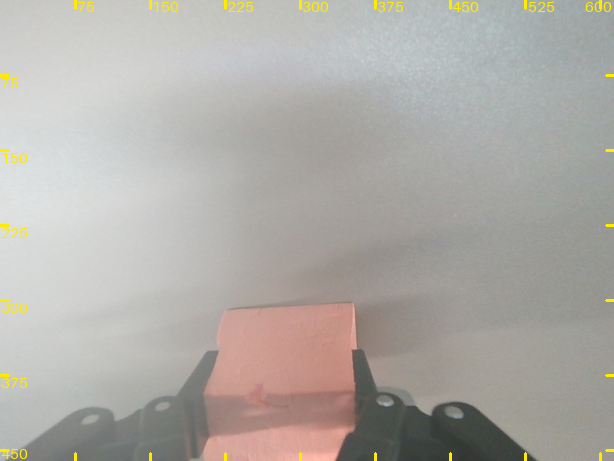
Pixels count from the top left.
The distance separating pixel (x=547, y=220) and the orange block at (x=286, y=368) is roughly 13 cm.
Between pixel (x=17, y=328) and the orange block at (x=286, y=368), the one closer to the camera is the orange block at (x=286, y=368).
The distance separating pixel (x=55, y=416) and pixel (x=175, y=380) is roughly 8 cm.
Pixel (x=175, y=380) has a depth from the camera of 20 cm.
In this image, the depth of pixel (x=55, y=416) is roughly 21 cm.
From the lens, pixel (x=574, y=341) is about 18 cm away.
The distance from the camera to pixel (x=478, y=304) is 17 cm.
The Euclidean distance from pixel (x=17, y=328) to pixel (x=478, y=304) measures 23 cm.
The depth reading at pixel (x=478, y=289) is 17 cm.
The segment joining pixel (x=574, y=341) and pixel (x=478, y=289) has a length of 6 cm.
